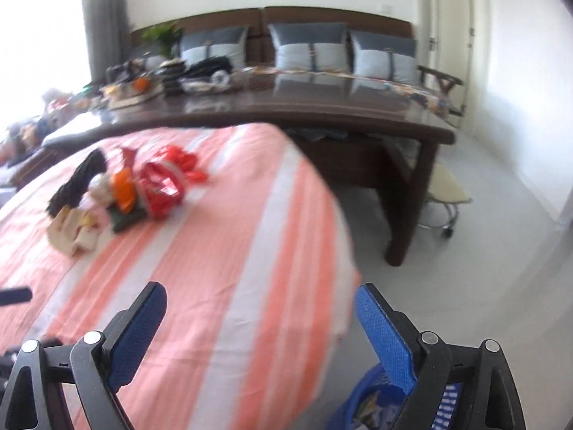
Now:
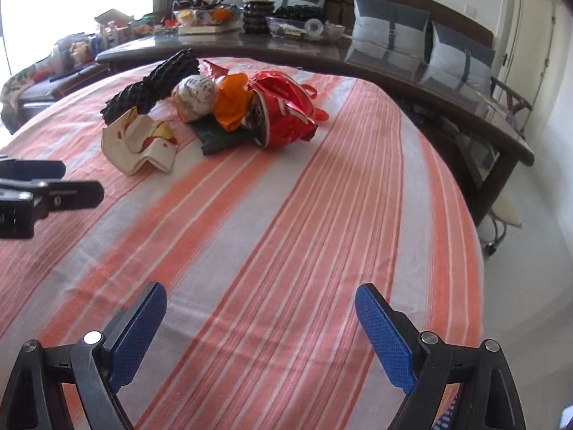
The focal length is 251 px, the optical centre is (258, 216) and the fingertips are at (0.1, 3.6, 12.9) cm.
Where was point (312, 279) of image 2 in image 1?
[174, 308]
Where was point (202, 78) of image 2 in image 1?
[104, 175]
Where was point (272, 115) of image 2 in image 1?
[148, 196]
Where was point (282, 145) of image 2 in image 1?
[164, 214]
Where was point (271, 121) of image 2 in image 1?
[149, 200]
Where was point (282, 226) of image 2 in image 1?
[158, 275]
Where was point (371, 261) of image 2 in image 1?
[213, 290]
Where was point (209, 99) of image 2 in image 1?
[110, 192]
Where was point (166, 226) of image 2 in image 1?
[92, 288]
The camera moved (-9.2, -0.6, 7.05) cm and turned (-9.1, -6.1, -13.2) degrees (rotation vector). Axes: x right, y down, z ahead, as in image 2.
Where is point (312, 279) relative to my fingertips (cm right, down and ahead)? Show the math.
Same point in image 1: (174, 308)
Lens distortion: too large to triangulate
Depth ≈ 13.5 cm
Right of the camera = (x - centre x) · depth / focal length = (312 - 258) · 13.5 / 251 = 2.9 cm
Down from the camera = (y - centre y) · depth / focal length = (279 - 216) · 13.5 / 251 = 3.4 cm
From the fingertips = (right, down, depth) - fingertips = (2.9, 3.4, 13.5) - (0.1, 3.6, 12.9) = (2.8, -0.2, 0.6) cm
Would the fingertips close on that exact spot? maybe
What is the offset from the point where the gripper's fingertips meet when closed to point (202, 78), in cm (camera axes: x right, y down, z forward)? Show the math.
Same point in image 1: (104, 175)
Lens distortion: too large to triangulate
Depth ≈ 18.7 cm
Right of the camera ≈ -4.8 cm
Down from the camera ≈ -11.8 cm
From the fingertips = (right, down, depth) - fingertips = (-4.8, -11.8, 18.7) - (0.1, 3.6, 12.9) = (-4.9, -15.4, 5.8) cm
Would the fingertips close on that exact spot? no
